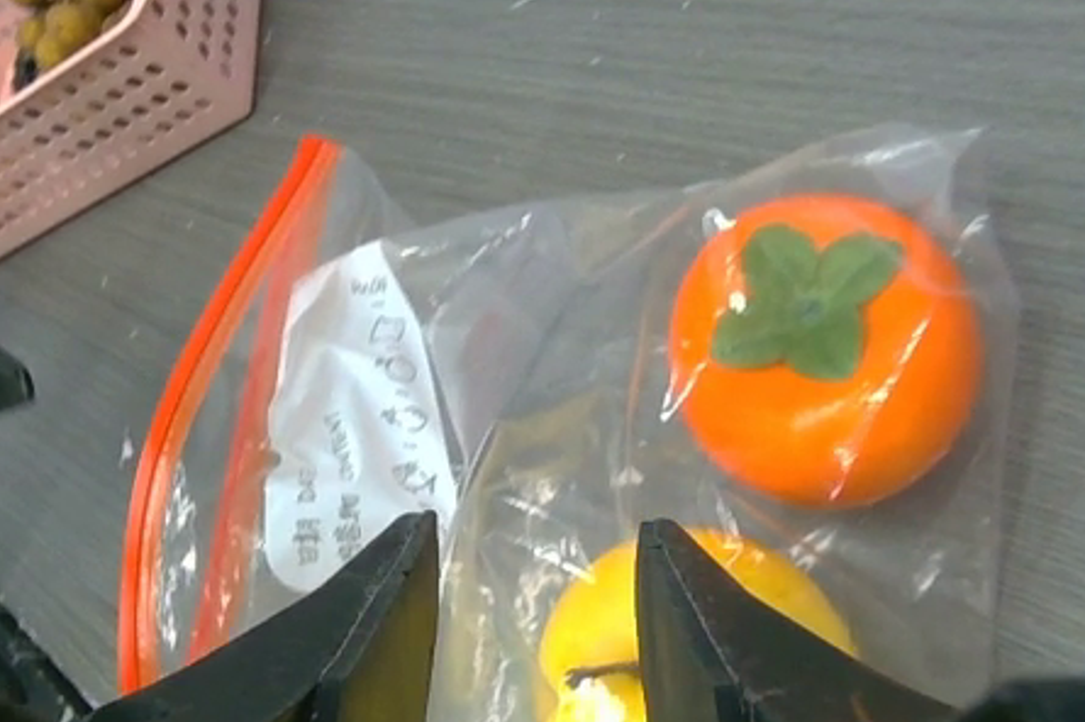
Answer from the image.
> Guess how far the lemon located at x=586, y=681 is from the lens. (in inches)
About 8.6 inches
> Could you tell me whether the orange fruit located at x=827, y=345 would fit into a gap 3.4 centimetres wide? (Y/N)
N
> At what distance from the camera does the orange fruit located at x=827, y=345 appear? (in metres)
About 0.234 metres
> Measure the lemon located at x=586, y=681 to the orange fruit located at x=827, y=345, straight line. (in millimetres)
About 99 millimetres
